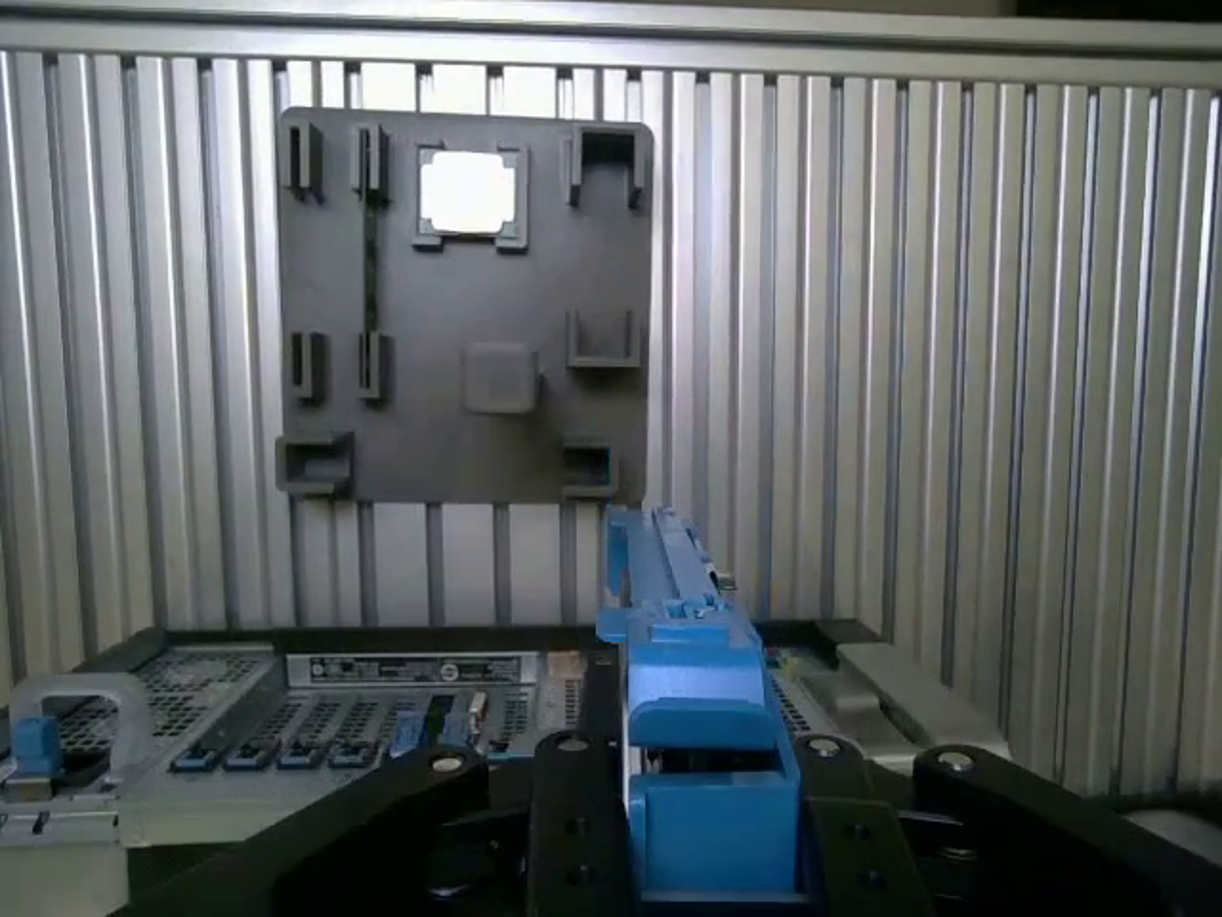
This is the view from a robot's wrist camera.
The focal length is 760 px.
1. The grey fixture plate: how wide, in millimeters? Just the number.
208
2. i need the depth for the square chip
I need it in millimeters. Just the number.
418
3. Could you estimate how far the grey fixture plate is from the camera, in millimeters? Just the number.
432
